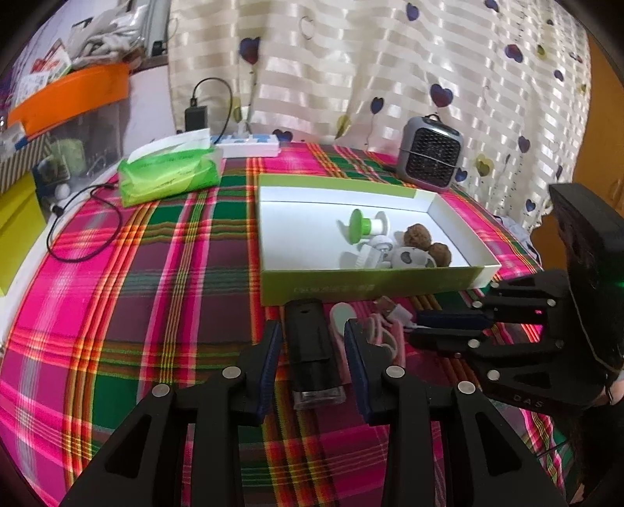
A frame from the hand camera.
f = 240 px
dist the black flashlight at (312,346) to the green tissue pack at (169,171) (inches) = 10
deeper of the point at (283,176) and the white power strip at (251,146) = white power strip at (251,146)
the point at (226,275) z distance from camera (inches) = 7
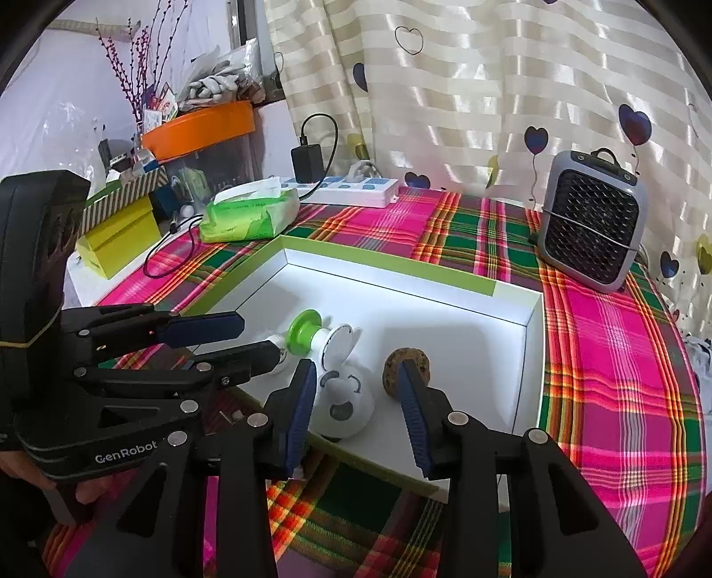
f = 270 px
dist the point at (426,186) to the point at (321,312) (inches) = 13
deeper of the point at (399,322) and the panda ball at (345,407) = point at (399,322)
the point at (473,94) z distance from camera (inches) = 12
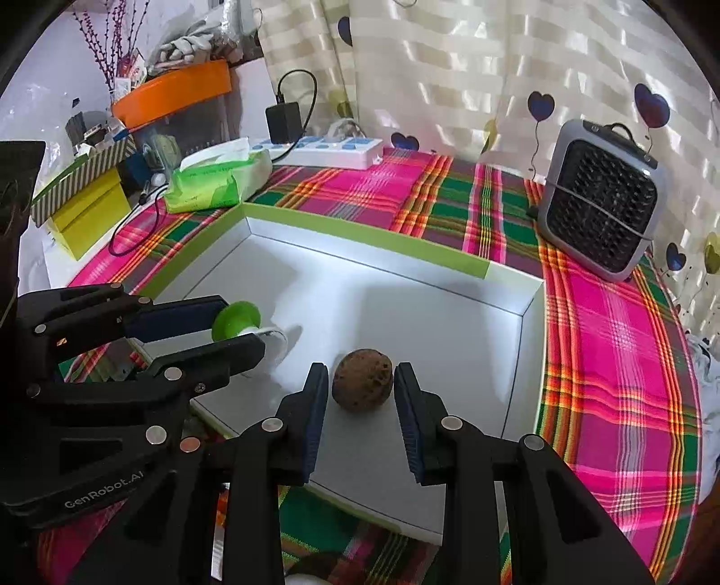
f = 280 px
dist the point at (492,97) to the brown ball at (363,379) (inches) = 15
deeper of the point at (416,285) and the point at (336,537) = point at (416,285)
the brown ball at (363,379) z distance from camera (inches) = 5
